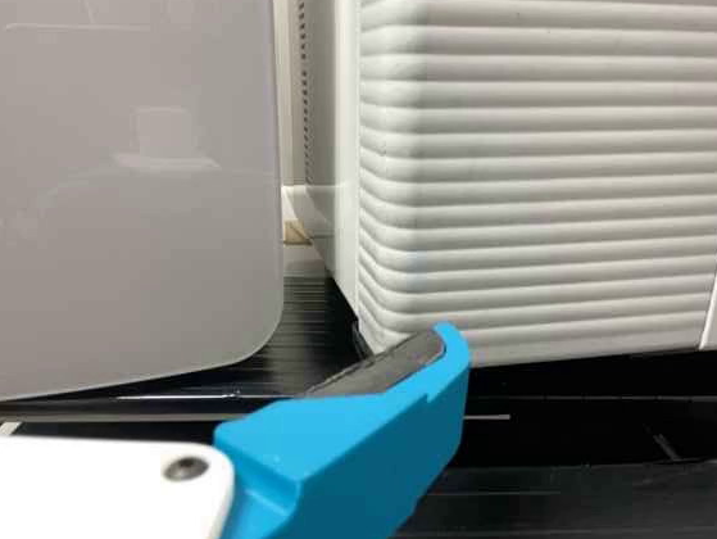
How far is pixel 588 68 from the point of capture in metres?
0.187

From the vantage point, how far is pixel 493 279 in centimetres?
21.1

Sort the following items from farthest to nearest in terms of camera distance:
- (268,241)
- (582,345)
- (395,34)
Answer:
(268,241) > (582,345) > (395,34)

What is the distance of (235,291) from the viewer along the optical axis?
0.275m

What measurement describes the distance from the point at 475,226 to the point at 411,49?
2.50 inches

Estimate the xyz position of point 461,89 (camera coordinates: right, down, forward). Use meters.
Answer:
(0.033, -0.059, 0.188)

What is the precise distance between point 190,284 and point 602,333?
7.00 inches

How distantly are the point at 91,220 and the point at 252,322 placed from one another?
8.5 cm

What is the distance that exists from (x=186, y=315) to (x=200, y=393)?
4.0 cm

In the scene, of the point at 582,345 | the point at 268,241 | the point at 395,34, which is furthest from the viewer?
the point at 268,241

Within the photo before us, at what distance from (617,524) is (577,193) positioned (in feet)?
0.453

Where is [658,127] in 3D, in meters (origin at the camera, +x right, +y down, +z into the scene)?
(0.101, -0.048, 0.195)

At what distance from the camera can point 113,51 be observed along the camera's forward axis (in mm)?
221

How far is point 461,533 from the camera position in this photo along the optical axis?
23.3cm

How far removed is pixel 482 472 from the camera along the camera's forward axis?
0.248 metres

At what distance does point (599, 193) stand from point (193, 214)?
16.5cm

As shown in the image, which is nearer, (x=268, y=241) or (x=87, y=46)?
(x=87, y=46)

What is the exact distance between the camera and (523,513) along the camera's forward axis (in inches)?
9.43

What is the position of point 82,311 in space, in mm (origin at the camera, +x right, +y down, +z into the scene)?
(-123, 19, 260)

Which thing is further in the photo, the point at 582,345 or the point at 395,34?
the point at 582,345

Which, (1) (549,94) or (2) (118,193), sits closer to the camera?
(1) (549,94)

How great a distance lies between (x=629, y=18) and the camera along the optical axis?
182mm

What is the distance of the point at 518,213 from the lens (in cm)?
20.3
